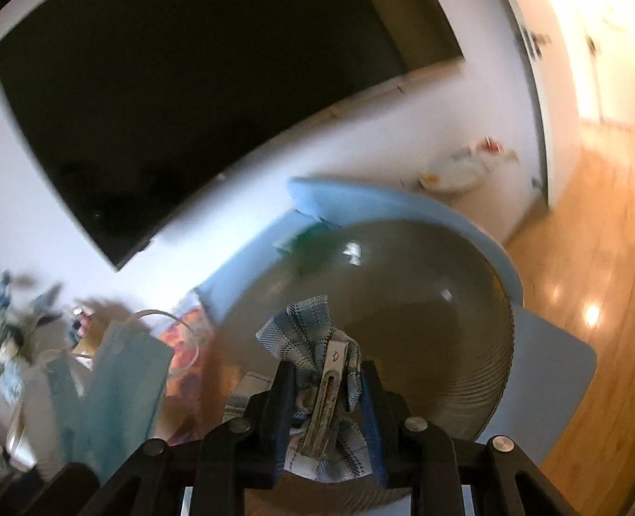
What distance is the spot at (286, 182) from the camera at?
I'd estimate 59.3 cm.
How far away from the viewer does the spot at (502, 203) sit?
110.4 cm from the camera.
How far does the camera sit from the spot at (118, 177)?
34.3 cm.
